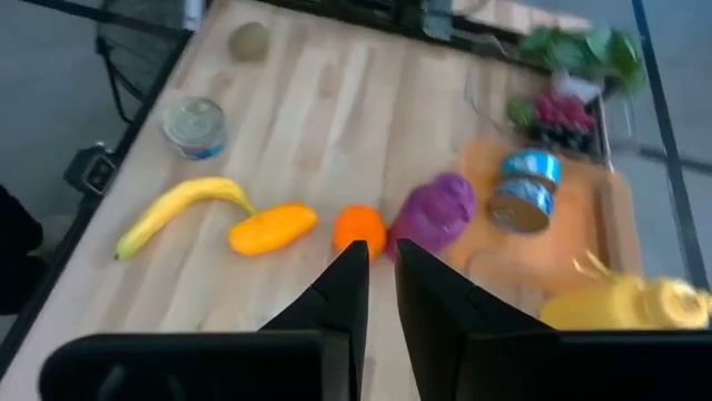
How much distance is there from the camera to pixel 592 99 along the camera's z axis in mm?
658

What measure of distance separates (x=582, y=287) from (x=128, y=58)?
1484 mm

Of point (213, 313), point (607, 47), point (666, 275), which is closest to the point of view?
point (213, 313)

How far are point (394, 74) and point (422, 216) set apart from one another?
0.363 metres

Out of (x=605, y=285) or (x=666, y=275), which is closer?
(x=605, y=285)

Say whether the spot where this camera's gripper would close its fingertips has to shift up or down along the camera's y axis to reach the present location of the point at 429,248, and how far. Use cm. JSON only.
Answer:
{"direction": "down", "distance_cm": 3.8}

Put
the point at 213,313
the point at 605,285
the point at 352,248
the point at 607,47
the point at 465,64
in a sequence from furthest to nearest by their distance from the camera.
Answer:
the point at 465,64 → the point at 607,47 → the point at 213,313 → the point at 605,285 → the point at 352,248

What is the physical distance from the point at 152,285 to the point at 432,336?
47.1 cm

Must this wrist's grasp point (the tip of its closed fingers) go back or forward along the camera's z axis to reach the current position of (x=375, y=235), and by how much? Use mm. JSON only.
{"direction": "forward", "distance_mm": 352}

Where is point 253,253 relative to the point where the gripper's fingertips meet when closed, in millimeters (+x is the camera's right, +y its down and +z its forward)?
(-136, 52, 345)

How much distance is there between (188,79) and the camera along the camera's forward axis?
1.930 ft

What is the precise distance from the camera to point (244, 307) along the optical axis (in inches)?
17.92

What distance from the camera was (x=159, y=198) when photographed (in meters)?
0.469

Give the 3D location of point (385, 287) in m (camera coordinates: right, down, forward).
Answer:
(0.043, 0.121, 0.487)

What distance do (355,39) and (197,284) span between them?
0.501m

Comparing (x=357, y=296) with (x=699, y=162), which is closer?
(x=357, y=296)

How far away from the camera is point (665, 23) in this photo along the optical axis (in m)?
2.267

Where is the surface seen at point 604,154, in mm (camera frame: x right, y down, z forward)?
(417, -71, 595)

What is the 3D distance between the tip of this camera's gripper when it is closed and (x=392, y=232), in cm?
36.1

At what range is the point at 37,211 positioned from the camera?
1.296 metres

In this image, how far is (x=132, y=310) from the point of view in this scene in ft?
1.435

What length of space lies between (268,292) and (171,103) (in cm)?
33.8

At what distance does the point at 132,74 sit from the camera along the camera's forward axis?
1300 mm

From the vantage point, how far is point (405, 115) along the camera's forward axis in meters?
0.615

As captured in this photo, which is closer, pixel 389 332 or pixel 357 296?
pixel 357 296

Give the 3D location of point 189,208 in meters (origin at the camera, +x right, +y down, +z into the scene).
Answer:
(-0.227, 0.016, 0.500)

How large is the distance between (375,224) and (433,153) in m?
0.191
